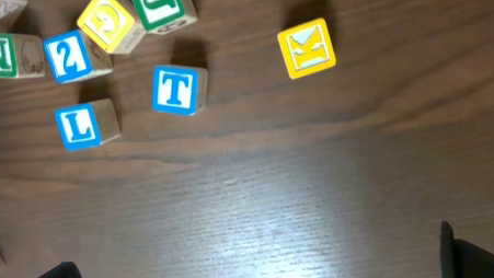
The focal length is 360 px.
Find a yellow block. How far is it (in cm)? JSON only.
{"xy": [106, 20], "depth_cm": 23.3}
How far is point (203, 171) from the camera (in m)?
0.28
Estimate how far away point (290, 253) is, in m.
0.29
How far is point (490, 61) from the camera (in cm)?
24.1
